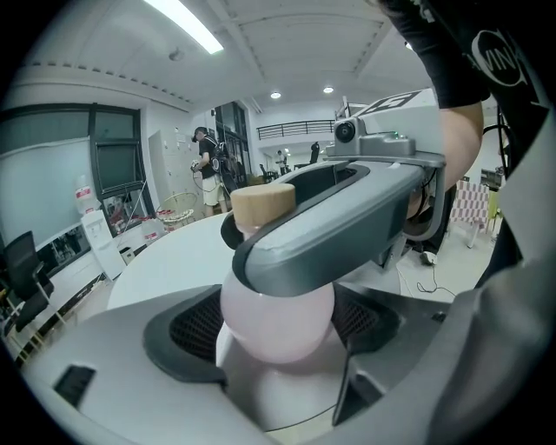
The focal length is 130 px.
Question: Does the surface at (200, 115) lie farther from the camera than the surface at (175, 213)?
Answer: Yes.

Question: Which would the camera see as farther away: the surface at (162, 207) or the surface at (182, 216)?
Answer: The surface at (162, 207).

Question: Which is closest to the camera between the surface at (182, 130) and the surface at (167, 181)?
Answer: The surface at (167, 181).

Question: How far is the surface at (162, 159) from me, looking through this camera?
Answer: Approximately 1.56 m.

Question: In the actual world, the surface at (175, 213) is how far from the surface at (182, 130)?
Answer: Approximately 2.04 m.

